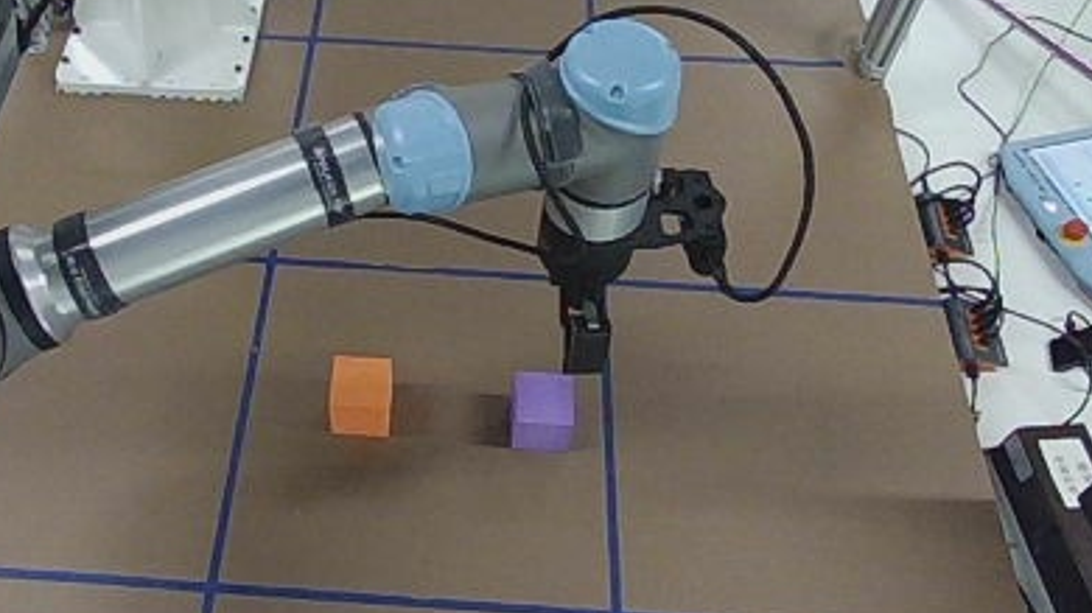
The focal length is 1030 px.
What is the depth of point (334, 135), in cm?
75.9
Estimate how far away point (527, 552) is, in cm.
104.1
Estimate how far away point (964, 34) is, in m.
1.642
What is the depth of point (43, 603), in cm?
101.1
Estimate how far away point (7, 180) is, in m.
1.321
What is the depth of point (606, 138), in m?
0.649
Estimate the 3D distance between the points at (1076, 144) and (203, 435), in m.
1.280
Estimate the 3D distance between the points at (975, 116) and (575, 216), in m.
1.105
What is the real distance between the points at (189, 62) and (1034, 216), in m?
1.170
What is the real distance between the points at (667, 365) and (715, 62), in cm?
51.6
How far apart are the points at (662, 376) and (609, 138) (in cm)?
56.8
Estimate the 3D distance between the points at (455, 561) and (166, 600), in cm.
28.6
